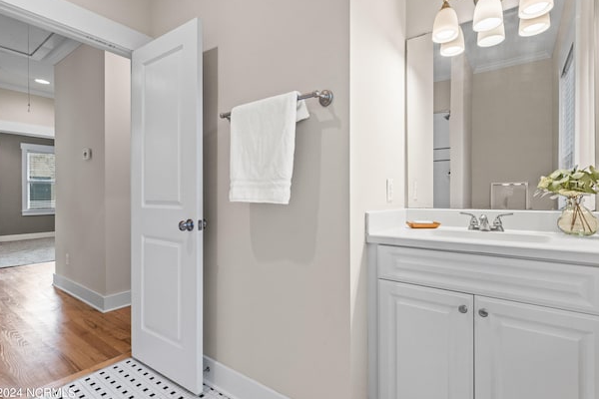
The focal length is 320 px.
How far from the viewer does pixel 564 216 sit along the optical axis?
1.39 meters

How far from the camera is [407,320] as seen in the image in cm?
137

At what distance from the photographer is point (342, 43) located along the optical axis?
1.34 metres

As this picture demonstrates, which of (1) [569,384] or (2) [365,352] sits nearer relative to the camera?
(1) [569,384]

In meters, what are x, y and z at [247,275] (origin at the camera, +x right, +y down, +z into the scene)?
(-0.27, 0.40, 1.70)

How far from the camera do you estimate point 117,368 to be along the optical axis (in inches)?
80.9

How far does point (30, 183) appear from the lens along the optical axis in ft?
24.5

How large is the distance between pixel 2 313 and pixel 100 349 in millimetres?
1419

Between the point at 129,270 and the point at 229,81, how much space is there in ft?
7.67

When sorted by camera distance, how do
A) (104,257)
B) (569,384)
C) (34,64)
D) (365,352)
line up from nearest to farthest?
(569,384) < (365,352) < (104,257) < (34,64)

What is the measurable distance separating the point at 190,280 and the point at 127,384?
0.76 m

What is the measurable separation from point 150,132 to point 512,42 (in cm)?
207

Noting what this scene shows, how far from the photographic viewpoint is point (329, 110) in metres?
1.38

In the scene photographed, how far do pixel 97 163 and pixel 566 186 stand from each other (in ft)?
11.6

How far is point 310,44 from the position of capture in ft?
4.71

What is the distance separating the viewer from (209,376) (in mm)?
1875

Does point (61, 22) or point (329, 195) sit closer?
point (329, 195)

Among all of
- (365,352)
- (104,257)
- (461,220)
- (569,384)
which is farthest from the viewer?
(104,257)

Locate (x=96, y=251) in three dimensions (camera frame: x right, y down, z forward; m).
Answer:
(-1.94, 0.50, 3.12)

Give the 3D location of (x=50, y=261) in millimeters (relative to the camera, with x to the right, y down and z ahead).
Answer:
(-3889, 976, 5116)

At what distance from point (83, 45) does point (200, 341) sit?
3.23 metres

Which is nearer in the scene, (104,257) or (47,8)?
(47,8)

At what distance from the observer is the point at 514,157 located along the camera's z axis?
161cm
